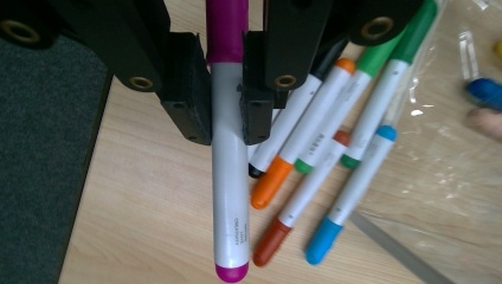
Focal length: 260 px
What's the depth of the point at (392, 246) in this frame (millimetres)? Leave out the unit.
174
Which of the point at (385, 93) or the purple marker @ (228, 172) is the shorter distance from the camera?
purple marker @ (228, 172)
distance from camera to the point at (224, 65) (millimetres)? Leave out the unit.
96
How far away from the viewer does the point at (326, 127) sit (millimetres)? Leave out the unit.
197
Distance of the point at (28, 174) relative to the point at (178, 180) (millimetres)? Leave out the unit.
904
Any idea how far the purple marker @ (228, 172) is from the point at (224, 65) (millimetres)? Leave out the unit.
44
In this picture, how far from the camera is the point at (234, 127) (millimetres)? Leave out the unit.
104
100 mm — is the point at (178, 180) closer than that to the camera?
no
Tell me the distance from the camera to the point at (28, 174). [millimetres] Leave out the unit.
826
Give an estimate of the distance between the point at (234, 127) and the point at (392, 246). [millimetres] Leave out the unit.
146
